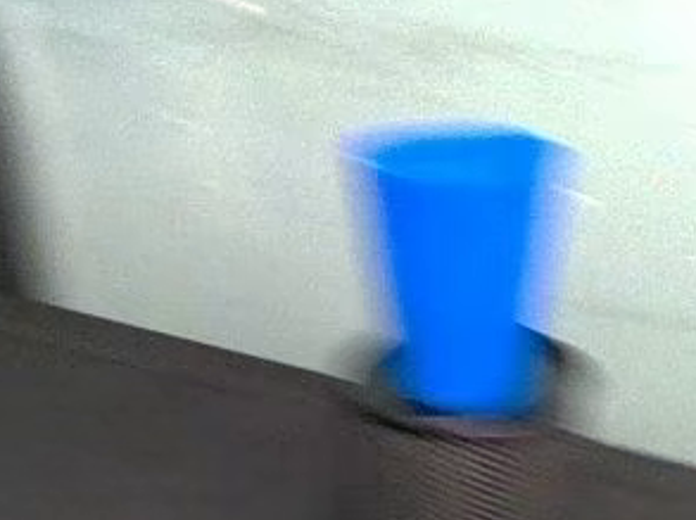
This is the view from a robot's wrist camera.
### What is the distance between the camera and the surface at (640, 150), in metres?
about 0.662 metres

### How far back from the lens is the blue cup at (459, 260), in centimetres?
about 27.7 centimetres

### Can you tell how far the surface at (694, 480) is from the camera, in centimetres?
about 41.8 centimetres

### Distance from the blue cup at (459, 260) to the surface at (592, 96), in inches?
about 17.0 inches

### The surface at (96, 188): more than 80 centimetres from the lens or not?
yes

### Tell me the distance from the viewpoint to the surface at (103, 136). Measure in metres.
about 0.997 metres

